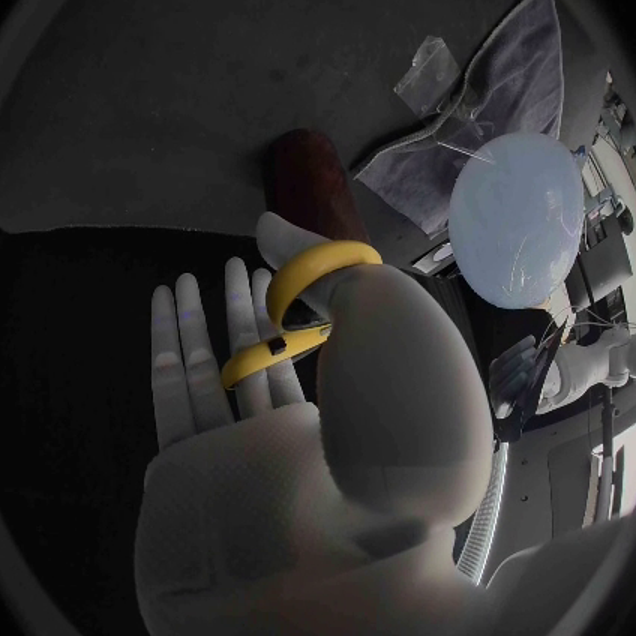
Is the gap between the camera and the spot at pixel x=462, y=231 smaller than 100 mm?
no
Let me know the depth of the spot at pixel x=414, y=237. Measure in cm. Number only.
40.0
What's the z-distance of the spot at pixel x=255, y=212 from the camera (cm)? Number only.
23.2
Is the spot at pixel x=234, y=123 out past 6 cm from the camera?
yes
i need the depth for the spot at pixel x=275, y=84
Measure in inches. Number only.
4.5
